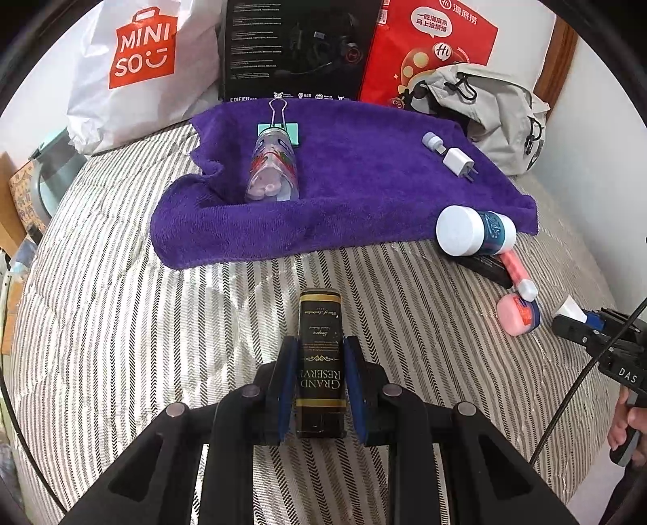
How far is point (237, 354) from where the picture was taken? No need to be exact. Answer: 12 centimeters
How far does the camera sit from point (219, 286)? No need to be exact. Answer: 14 centimeters
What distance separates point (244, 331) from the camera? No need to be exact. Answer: 13 centimeters
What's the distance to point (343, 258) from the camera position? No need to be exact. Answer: 17 centimeters
